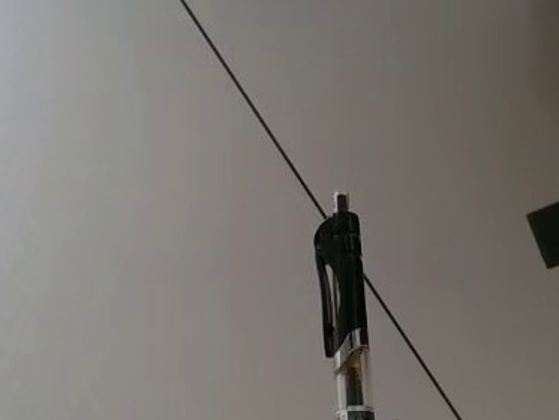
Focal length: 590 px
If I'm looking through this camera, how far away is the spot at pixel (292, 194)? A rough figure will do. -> 56 centimeters
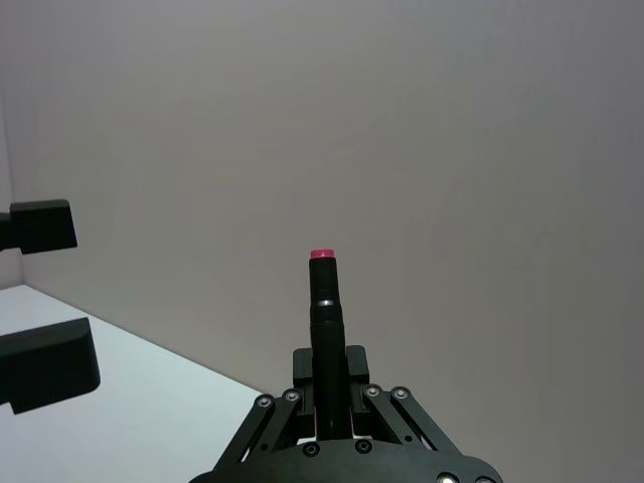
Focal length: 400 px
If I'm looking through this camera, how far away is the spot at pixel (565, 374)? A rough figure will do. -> 32 centimeters
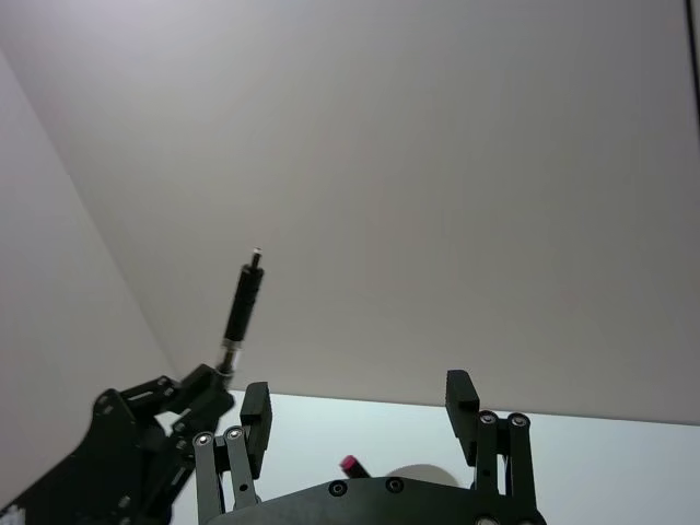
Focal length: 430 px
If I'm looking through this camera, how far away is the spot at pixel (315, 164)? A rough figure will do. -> 55 centimeters
